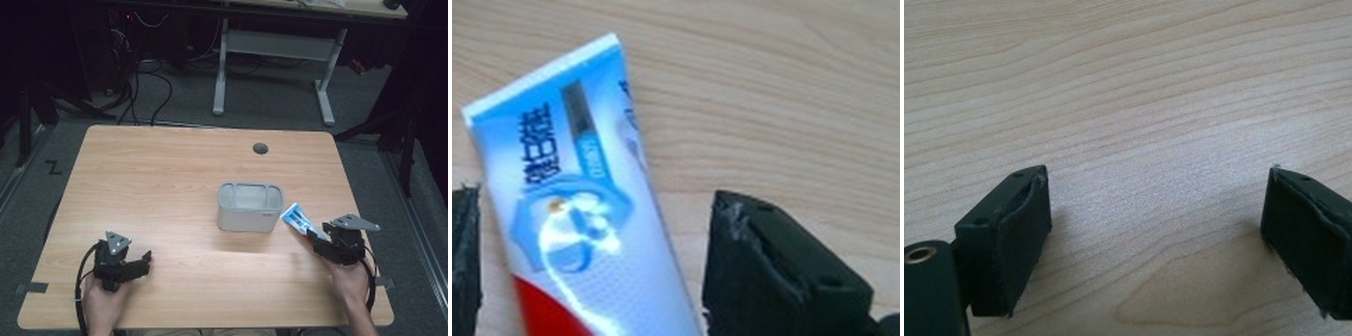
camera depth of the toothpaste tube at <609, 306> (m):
0.128
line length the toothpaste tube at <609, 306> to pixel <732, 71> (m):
0.126
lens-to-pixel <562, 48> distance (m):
0.220
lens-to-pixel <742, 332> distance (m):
0.090
